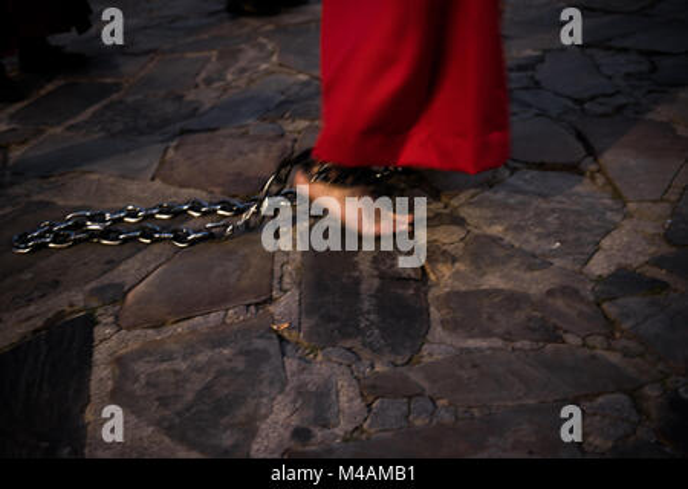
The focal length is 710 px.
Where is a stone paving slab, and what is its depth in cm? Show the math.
Position in the image: (525, 376)
Endpoints: (378, 391), (656, 373)
Apparent size = √((656 - 378)² + (391 - 373)²) = 279 px
Physical size ≈ 43.1 cm
Depth = focal length · physical size / apparent size = 710 · 43.1 / 279 = 109.7 cm
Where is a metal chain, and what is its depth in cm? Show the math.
Position in the image: (165, 210)
Endpoints: (12, 246), (395, 170)
Apparent size = √((395 - 12)² + (246 - 170)²) = 390 px
Physical size ≈ 80.0 cm
Depth = focal length · physical size / apparent size = 710 · 80.0 / 390 = 145.6 cm
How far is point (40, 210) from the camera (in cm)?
161.6
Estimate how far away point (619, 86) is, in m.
1.91
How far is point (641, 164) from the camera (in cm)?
155.6
